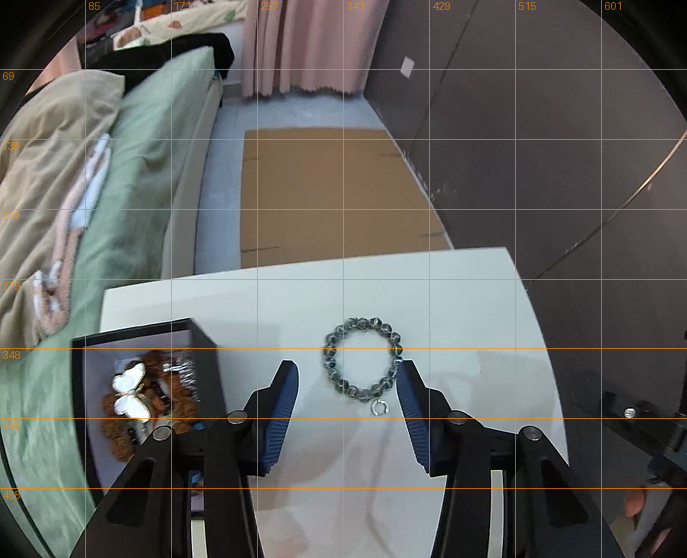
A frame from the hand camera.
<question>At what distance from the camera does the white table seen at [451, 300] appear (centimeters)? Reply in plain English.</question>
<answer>Close to 23.3 centimetres.</answer>
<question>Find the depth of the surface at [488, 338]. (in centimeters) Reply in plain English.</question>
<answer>22.4 centimetres from the camera.</answer>
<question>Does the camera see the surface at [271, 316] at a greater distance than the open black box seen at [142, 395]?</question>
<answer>Yes.</answer>
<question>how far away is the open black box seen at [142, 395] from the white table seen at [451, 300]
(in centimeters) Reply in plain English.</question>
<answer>About 26.4 centimetres apart.</answer>
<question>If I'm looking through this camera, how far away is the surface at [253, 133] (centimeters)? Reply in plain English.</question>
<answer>The camera is 95.1 centimetres from the surface at [253, 133].</answer>
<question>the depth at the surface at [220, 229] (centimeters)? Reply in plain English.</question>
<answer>Looks like 72.9 centimetres.</answer>
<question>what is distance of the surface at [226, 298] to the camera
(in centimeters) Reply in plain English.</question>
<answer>About 19.7 centimetres from the camera.</answer>
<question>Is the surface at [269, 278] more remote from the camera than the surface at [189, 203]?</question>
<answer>No.</answer>
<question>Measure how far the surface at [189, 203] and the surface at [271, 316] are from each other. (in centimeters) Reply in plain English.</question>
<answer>About 53.0 centimetres apart.</answer>
